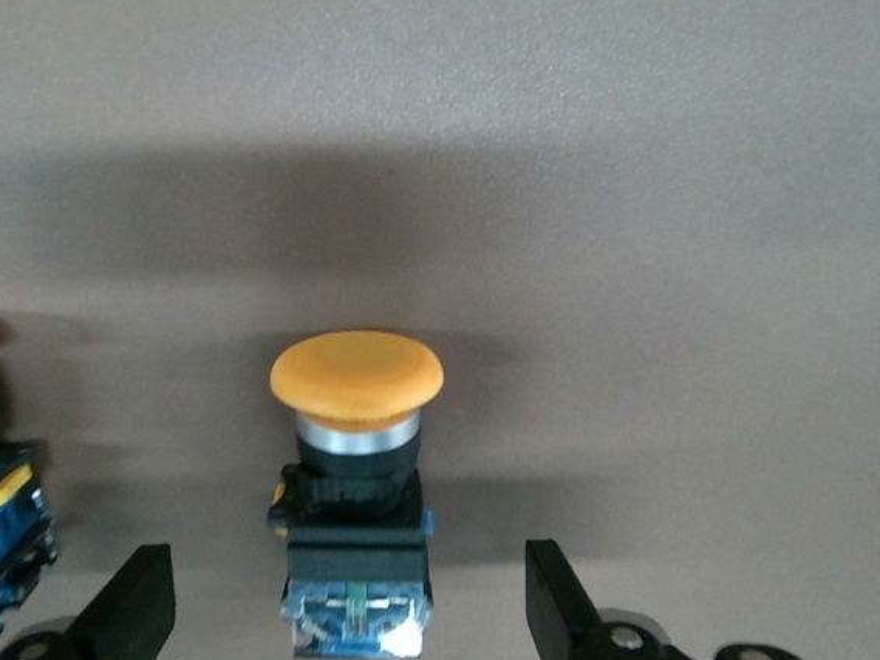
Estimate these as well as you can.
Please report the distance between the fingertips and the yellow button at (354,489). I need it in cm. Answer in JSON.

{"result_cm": 3.7}

